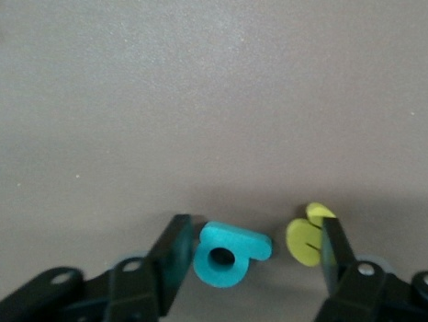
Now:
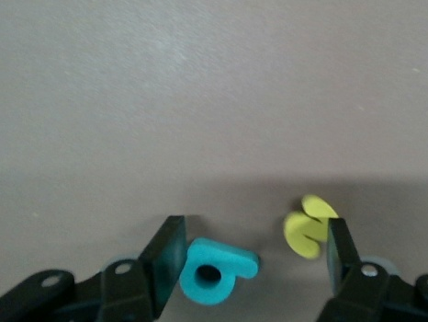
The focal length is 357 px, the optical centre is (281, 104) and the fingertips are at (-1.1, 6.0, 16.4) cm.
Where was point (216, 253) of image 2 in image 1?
[229, 235]
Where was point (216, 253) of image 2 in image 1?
[229, 235]
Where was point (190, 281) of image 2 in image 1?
[204, 264]
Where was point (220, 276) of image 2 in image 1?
[234, 258]
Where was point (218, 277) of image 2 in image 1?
[231, 260]
